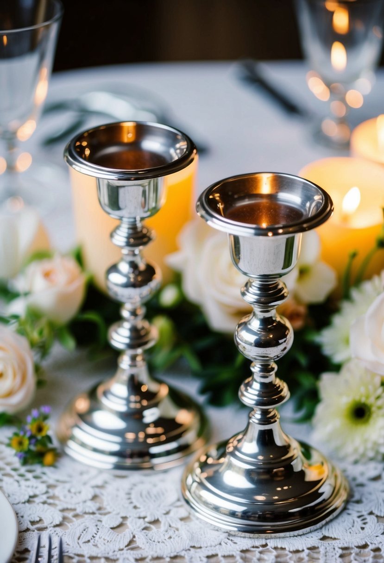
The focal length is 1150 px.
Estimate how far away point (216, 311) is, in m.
0.66
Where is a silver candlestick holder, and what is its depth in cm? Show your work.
Location: (264, 336)
Opposite edges: (264, 172), (264, 536)
Size in pixels = 536 - 172 = 364 px
Actual size ≈ 18.0 cm
Distance from the camera = focal length × actual size / size in pixels = 1150 × 18.0 / 364 = 56.9 cm
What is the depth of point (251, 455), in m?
0.58
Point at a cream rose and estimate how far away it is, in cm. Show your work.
Location: (229, 281)
Opposite edges: (167, 263), (333, 286)
Size in pixels = √((333 - 167)² + (286 - 263)²) = 168 px
Actual size ≈ 9.6 cm
Distance from the camera = focal length × actual size / size in pixels = 1150 × 9.6 / 168 = 65.7 cm
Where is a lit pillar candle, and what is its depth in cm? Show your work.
Location: (104, 224)
Opposite edges: (76, 236), (192, 206)
Size in pixels = √((192 - 76)² + (236 - 206)²) = 120 px
Actual size ≈ 7.3 cm
Distance from the camera = focal length × actual size / size in pixels = 1150 × 7.3 / 120 = 70.0 cm
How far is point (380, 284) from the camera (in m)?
0.63
